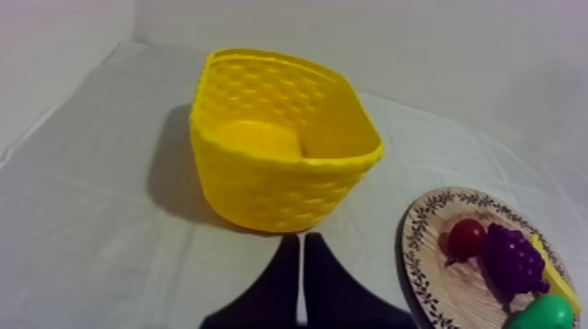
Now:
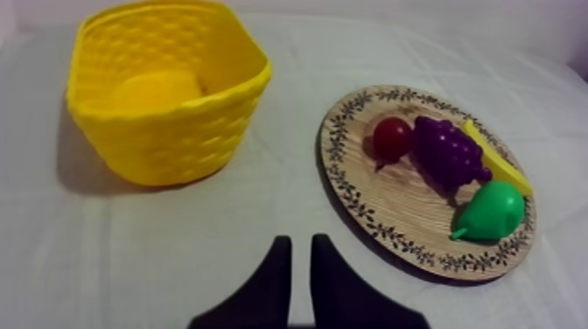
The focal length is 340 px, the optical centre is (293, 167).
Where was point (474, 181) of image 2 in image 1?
[530, 293]
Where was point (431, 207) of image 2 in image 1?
[488, 309]
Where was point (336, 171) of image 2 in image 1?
[412, 257]
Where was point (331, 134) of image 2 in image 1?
[413, 223]
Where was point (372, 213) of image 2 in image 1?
[436, 303]
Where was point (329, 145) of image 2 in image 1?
[410, 233]
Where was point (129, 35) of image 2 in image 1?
[247, 79]
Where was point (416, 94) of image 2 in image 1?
[492, 202]
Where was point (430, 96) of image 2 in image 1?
[505, 206]
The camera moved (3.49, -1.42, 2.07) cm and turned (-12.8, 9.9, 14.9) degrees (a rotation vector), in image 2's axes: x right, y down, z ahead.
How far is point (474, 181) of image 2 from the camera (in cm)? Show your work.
In image 1: (530, 293)
Lens distortion: too large to triangulate
Depth by eye ~ 41.6 cm
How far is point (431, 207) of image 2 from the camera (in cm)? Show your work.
In image 1: (488, 309)
Lens distortion: too large to triangulate
Depth by eye ~ 37.2 cm
